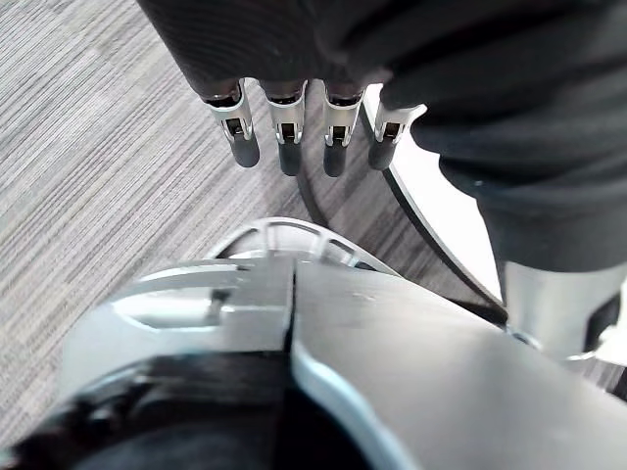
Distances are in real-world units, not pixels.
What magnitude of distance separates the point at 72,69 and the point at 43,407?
0.56 meters

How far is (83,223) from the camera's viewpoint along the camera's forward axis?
492 mm

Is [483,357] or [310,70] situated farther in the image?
[483,357]

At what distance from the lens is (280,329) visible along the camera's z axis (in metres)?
0.14

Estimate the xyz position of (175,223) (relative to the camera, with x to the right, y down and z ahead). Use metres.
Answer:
(-0.253, -0.036, 0.515)

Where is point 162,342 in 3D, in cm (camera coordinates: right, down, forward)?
(-6.6, 4.0, 12.2)

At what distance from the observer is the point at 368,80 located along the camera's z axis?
0.08 meters

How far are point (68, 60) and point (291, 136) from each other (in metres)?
0.59

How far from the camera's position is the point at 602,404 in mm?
113

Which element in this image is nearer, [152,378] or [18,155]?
[152,378]

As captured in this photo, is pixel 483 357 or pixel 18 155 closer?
pixel 483 357

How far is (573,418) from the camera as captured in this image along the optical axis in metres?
0.10

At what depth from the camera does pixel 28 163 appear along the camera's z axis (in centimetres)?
47.9

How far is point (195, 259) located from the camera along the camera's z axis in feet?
1.70

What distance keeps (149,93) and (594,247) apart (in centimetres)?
62.1

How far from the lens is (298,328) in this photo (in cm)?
13.6

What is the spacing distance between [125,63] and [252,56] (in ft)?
1.95

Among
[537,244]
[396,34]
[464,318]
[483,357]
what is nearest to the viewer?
[396,34]

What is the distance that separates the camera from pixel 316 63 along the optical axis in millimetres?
75

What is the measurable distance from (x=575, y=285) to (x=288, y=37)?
13.3 cm

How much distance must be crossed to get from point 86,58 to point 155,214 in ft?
0.93

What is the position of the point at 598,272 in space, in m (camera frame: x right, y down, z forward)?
(0.102, 0.011, 0.110)

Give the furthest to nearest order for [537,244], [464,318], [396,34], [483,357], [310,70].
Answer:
[464,318] > [483,357] > [537,244] > [310,70] > [396,34]
